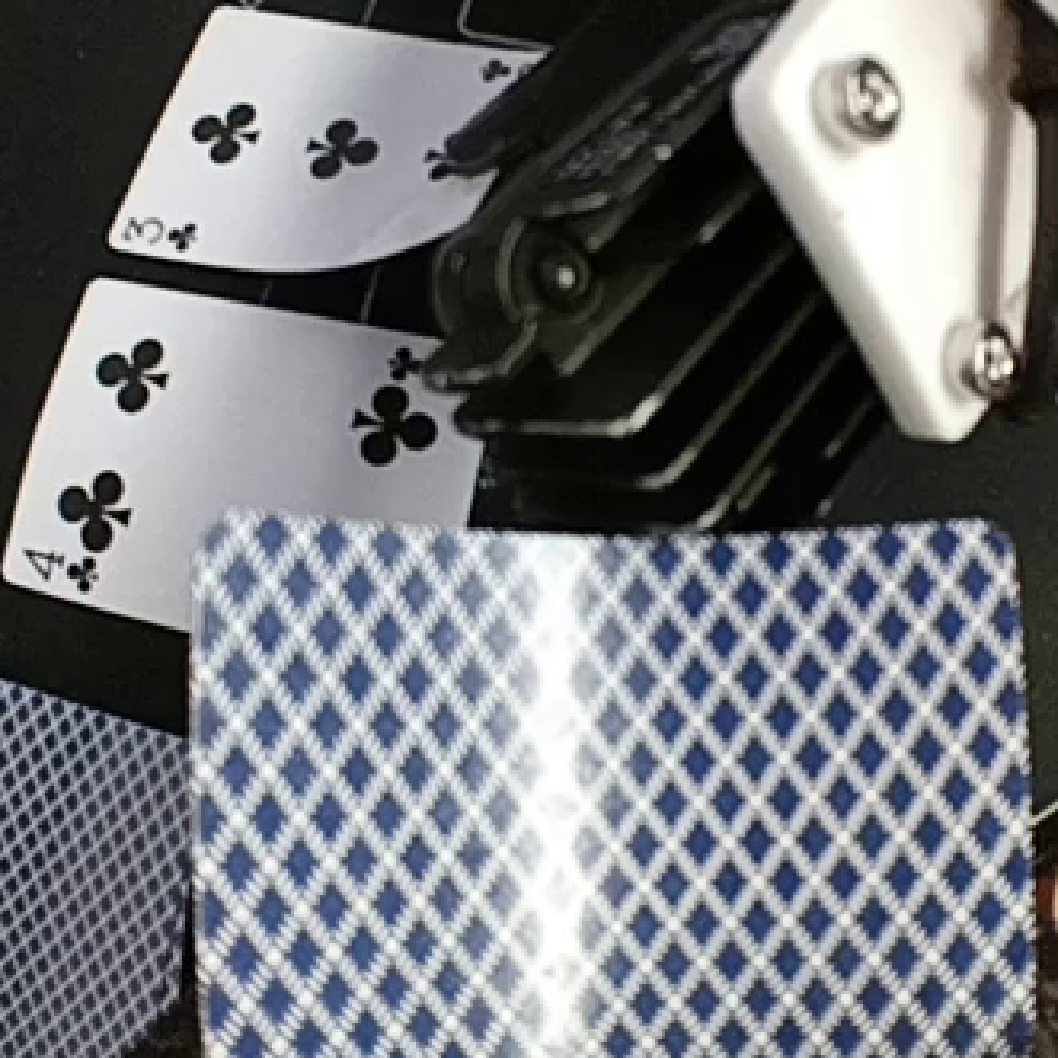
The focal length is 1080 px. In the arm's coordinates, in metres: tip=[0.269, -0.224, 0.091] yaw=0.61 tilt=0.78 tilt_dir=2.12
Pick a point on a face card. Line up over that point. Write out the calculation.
Face card: pixel (190, 407)
Where the gripper would land: (653, 941)
Offset right in the picture ≈ -0.081 m
Offset up in the picture ≈ 0.078 m
Picture right, in the arm's axes = (cos(yaw), sin(yaw)) = (cos(0.61), sin(0.61)) = (0.820, 0.573)
Picture up, in the arm's axes = (-sin(yaw), cos(yaw)) = (-0.573, 0.820)
Move = offset right × picture right + offset up × picture up = -0.081 × (0.820, 0.573) + 0.078 × (-0.573, 0.820) = (-0.111, 0.018) m
Target = tip + move = (0.269, -0.224) + (-0.111, 0.018) = (0.158, -0.206) m
Length of the move = √((-0.111)² + 0.018²) = 0.112 m
Lined up before the move (within 0.02 m)? 0.112 ≥ 0.02, so no
